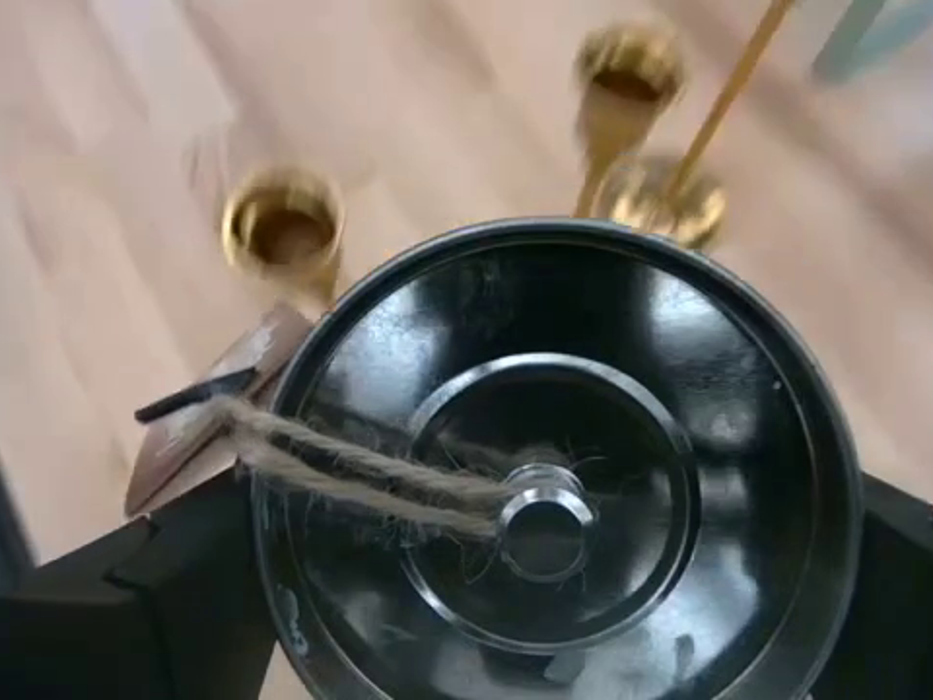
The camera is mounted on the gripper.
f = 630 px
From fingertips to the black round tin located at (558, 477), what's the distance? 24 millimeters
